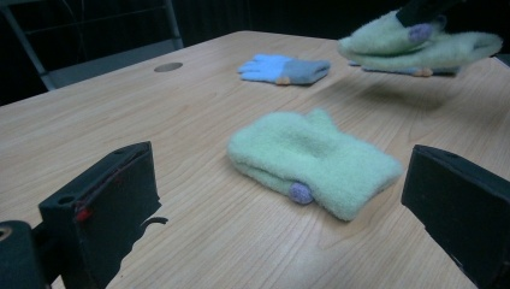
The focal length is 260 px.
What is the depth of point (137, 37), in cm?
153.9
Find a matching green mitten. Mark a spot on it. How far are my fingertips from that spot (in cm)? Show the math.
Where the fingertips would meet: at (277, 162), depth ≈ 11.4 cm
Matching green mitten: at (312, 159), depth ≈ 17.7 cm
Forward = object depth - fingertip depth = 17.7 - 11.4 = 6.3 cm
Right of the fingertips ≈ 2.9 cm
Down from the fingertips ≈ 0.3 cm
Straight-line distance = √(forward² + right² + down²) = √(6.3² + 2.9² + 0.3²) = 6.9 cm
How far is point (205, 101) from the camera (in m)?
0.315
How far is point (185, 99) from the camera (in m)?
0.328
